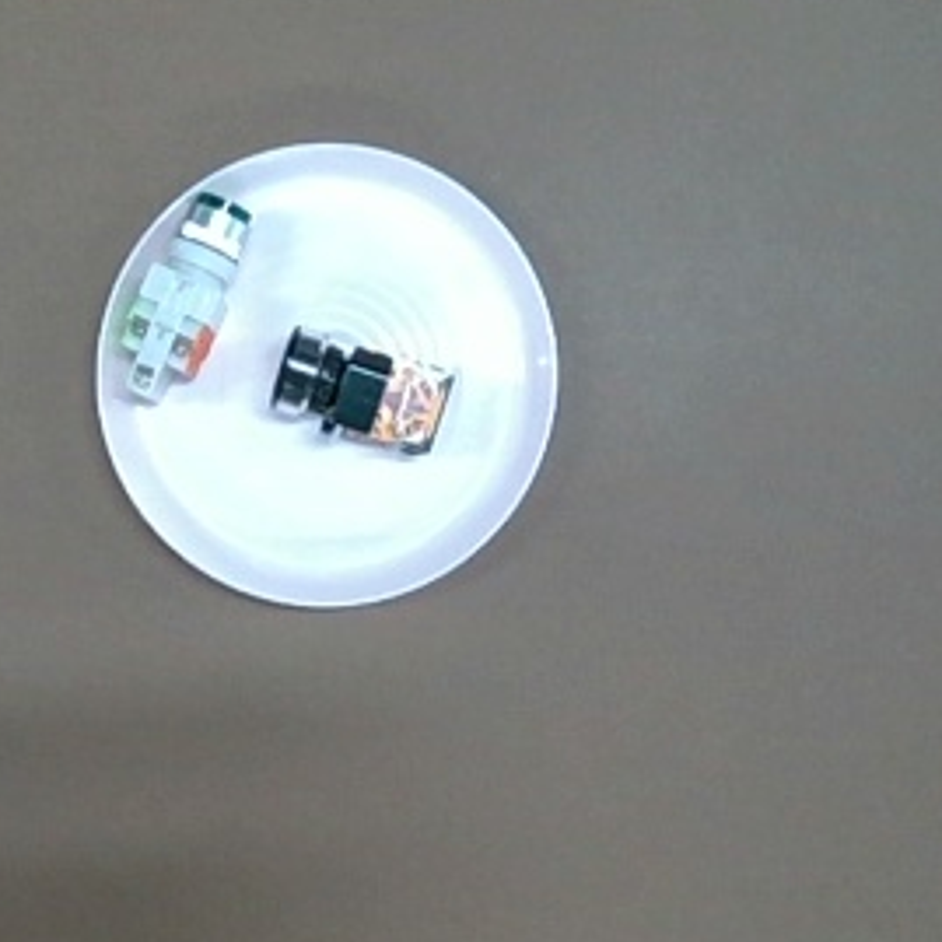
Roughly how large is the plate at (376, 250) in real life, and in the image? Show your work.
Actual span ≈ 18.5 cm
Edges: (325, 145), (325, 607)
Span in the image = 607 - 145 = 462 px
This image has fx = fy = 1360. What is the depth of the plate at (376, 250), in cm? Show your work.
Depth = focal length · actual span / span in the image = 1360 · 18.5 / 462 = 54.5 cm
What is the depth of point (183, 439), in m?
0.558
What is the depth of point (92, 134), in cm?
55.5
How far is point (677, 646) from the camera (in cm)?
55.7
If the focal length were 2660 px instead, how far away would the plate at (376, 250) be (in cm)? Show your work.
Depth = focal length · actual span / span in the image = 2660 · 18.5 / 462 = 106.5 cm
